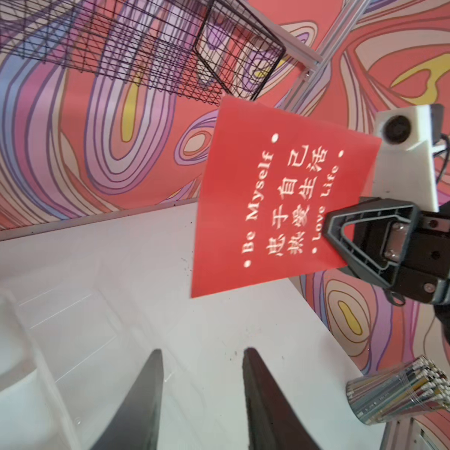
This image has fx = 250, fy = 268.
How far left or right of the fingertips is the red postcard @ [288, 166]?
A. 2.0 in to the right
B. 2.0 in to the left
A
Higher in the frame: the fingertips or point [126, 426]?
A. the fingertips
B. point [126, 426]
A
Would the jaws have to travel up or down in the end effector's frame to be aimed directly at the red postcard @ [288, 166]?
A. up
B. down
A
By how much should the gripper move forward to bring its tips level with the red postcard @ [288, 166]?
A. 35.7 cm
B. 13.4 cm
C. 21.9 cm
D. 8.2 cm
D
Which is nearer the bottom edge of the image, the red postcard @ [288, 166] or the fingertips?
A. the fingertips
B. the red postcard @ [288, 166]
A
